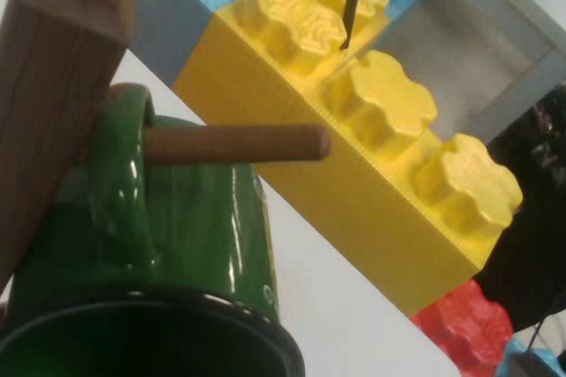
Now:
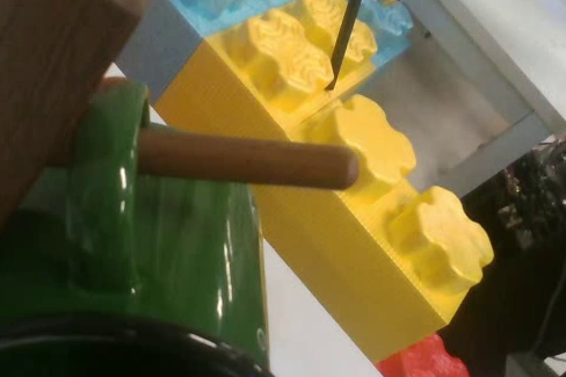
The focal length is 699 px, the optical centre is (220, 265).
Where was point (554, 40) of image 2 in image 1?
out of view
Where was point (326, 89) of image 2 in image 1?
[341, 49]
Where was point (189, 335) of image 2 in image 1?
[205, 296]
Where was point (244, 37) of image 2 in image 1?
[254, 7]
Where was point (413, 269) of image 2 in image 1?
[442, 219]
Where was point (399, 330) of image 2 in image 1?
[433, 279]
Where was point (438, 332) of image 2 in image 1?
[474, 278]
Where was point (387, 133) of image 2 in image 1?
[406, 86]
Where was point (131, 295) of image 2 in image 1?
[151, 266]
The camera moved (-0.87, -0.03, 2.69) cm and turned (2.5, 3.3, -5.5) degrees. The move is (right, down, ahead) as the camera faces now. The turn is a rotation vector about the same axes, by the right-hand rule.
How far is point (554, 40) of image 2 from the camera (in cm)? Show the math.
In image 1: out of view, so can't triangulate
Estimated depth ≈ 132.0 cm
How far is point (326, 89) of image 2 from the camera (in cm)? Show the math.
In image 1: (341, 49)
Lens distortion: small
Without the rotation = (341, 49) rotated by (-2.5, -3.3, 5.5) degrees = (317, 94)
Parallax in x = 317 − 326 = -9 px, too small to triangulate
Estimated depth ≈ 91.7 cm
